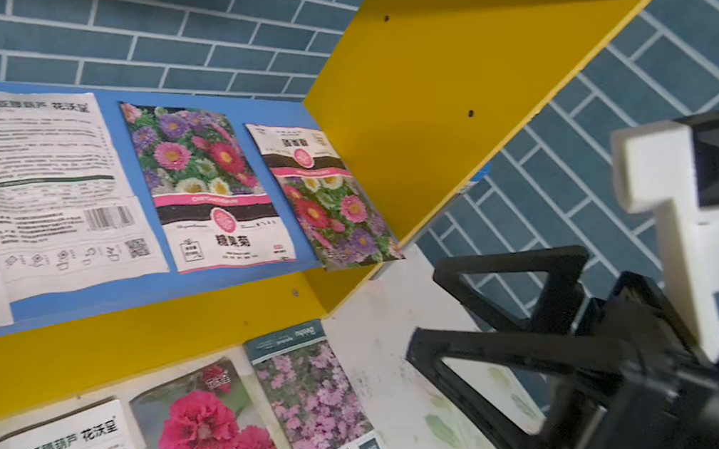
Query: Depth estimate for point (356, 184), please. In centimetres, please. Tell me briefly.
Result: The estimated depth of point (356, 184) from the camera is 54 cm.
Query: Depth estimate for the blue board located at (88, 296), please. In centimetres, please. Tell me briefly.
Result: The estimated depth of the blue board located at (88, 296) from the camera is 27 cm.
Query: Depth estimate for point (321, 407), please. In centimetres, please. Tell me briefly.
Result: The estimated depth of point (321, 407) from the camera is 50 cm.
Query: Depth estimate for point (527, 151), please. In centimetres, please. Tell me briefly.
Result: The estimated depth of point (527, 151) from the camera is 77 cm.
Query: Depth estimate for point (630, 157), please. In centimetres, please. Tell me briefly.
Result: The estimated depth of point (630, 157) from the camera is 22 cm.
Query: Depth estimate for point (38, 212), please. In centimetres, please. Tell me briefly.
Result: The estimated depth of point (38, 212) from the camera is 28 cm.
